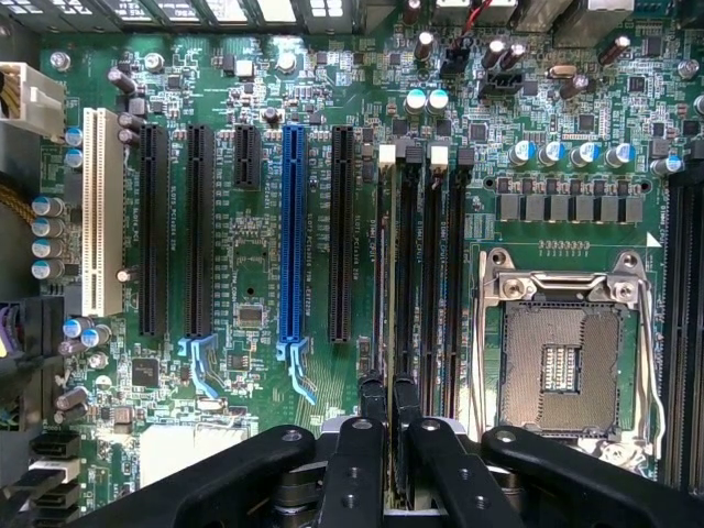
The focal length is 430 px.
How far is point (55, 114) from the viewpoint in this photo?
0.601ft

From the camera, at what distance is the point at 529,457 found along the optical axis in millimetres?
94

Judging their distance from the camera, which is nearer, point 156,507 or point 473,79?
point 156,507

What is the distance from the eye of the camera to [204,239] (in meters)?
0.186

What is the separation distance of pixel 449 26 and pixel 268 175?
0.100 meters

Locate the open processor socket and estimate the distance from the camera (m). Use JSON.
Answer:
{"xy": [560, 351], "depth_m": 0.185}

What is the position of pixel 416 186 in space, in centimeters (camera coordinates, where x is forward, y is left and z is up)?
(18.3, -2.7, 3.5)

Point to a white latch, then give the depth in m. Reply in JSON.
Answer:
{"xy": [387, 156], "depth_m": 0.169}

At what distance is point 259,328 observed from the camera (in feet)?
0.626

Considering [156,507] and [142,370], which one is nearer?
[156,507]

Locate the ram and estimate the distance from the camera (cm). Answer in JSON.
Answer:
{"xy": [385, 287], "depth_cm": 18.8}

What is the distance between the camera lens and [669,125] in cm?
18.3

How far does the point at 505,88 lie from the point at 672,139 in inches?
3.01

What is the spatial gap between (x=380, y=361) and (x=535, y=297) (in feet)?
0.235

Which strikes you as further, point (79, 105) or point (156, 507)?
point (79, 105)

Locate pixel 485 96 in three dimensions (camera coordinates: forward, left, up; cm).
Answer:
(18.5, -5.8, 7.4)

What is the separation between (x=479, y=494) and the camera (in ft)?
0.251

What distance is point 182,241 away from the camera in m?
0.190

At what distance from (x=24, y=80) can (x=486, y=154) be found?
187 millimetres

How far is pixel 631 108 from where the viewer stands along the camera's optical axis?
18.3cm
